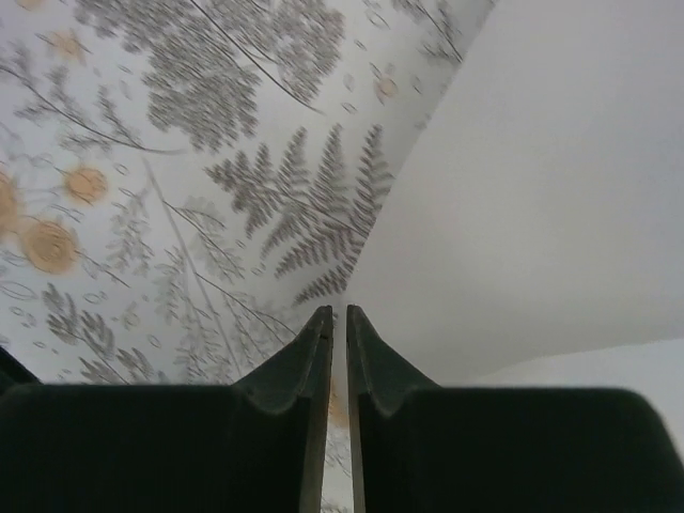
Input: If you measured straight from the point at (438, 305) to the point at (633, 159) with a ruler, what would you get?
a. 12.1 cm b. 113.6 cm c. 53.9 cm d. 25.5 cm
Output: a. 12.1 cm
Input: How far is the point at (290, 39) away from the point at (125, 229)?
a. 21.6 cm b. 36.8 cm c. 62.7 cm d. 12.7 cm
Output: d. 12.7 cm
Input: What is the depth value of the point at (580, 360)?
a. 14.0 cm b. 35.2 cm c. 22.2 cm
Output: c. 22.2 cm
